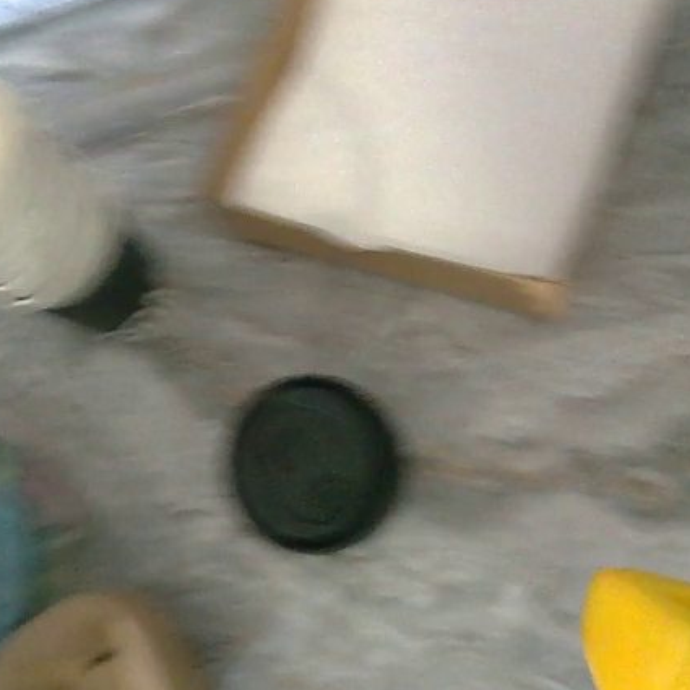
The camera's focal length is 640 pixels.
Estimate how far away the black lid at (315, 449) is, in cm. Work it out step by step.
Real size ≈ 8.4 cm
Edges: (315, 375), (315, 552)
Size in pixels = 552 - 375 = 177 px
Distance = focal length * real size / size in pixels = 640 * 8.4 / 177 = 30.4 cm
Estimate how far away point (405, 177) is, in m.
0.359
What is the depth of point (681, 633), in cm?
7.3
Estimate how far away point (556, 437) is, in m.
0.329
